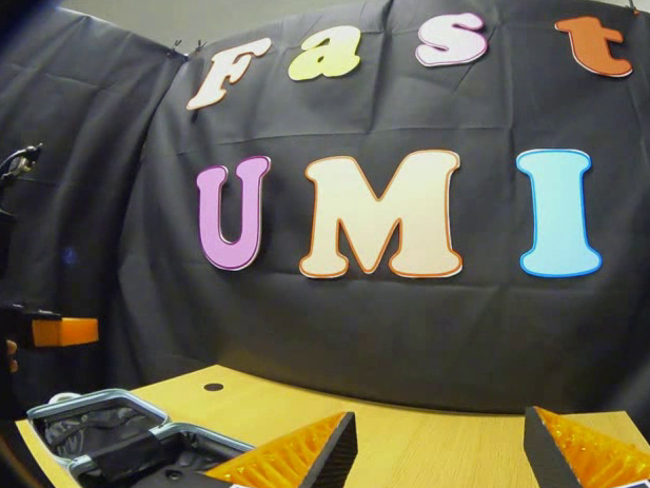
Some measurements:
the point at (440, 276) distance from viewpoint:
628 mm
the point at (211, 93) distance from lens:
1020 mm
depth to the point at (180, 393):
720 mm
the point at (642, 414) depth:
409 mm
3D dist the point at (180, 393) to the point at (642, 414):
1119 mm
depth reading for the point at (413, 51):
732 mm
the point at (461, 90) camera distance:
661 mm
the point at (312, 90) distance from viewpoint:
833 mm
